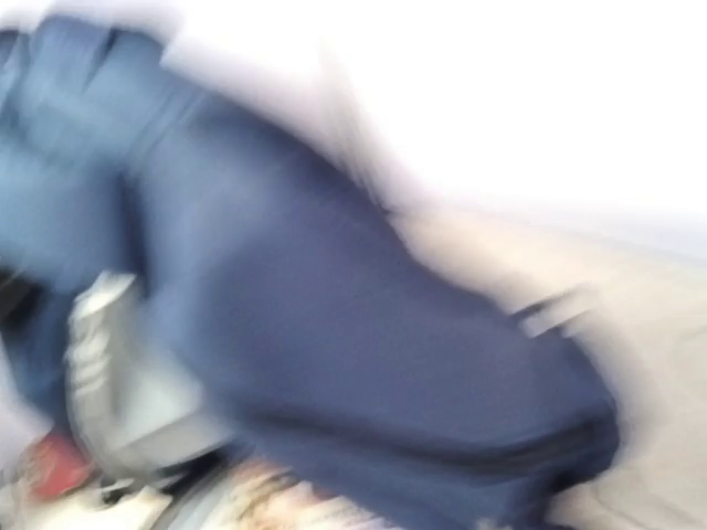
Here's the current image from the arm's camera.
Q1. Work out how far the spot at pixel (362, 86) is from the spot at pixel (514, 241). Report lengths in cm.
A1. 37

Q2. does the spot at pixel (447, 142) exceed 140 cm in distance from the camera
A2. No

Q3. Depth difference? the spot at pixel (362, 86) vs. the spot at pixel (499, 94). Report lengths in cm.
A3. 21

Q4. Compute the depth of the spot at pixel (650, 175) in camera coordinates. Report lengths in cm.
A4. 56

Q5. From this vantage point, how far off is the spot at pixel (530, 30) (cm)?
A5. 58

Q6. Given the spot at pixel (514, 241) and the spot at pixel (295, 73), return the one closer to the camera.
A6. spot at pixel (514, 241)

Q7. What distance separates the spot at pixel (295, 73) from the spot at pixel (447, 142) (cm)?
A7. 25

